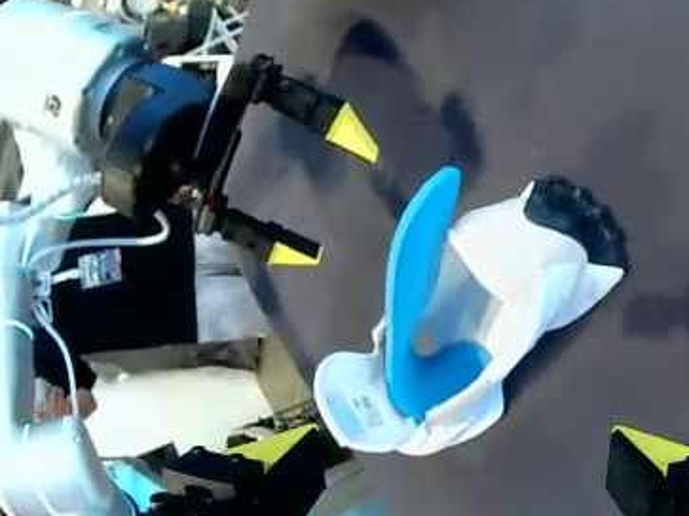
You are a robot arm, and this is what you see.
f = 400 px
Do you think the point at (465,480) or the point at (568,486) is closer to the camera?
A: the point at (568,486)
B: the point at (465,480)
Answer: A
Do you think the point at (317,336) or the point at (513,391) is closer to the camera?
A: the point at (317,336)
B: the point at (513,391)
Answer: B
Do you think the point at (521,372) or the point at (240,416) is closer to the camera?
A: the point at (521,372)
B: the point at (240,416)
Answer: A
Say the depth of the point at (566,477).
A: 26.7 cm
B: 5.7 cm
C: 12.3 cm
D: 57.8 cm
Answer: A
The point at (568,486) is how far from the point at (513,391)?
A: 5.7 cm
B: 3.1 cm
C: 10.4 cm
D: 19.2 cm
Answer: C
